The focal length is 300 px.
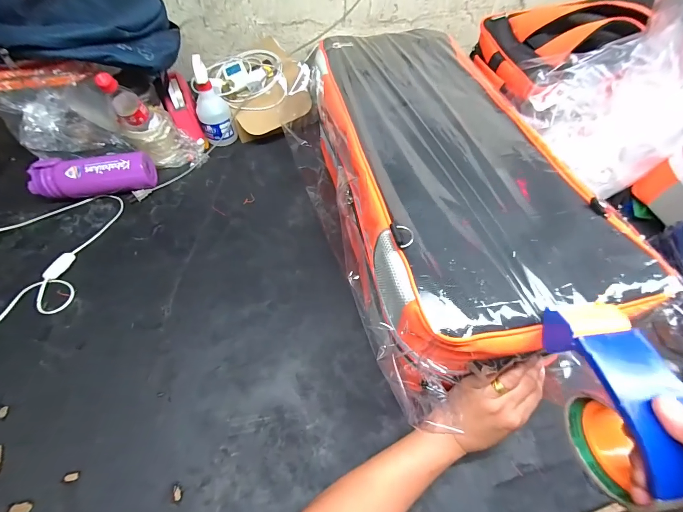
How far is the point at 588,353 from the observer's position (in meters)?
0.25

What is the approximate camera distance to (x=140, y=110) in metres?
0.64

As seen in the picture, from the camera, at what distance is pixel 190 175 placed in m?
0.74

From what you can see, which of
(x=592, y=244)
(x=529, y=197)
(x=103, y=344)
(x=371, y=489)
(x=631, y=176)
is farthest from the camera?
(x=631, y=176)

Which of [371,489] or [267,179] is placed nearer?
[371,489]

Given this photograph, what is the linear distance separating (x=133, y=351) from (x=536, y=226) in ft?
2.02

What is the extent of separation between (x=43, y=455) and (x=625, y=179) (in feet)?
3.59

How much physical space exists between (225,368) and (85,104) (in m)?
0.63

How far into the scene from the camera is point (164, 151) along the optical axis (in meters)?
0.71

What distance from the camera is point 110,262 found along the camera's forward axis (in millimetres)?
587

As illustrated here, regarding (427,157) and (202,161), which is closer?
(427,157)

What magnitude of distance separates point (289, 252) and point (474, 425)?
42.5cm

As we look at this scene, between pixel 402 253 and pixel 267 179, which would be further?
pixel 267 179

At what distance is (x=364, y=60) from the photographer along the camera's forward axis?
1.892 feet

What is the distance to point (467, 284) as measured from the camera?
310 mm

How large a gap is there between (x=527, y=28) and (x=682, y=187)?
19.38 inches

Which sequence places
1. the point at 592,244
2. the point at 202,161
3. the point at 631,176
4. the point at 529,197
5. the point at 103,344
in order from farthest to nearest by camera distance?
the point at 202,161 → the point at 631,176 → the point at 103,344 → the point at 529,197 → the point at 592,244

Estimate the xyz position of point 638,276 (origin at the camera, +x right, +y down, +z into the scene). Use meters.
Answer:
(0.315, 0.022, 0.323)

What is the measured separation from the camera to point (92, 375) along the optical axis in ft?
1.56

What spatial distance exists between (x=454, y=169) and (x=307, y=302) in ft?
1.07

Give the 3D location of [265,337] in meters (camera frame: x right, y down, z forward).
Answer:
(-0.129, 0.139, 0.517)

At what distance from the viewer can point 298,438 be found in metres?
0.43

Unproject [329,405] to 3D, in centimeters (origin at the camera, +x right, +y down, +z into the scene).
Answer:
(-1.8, 22.4, 45.6)
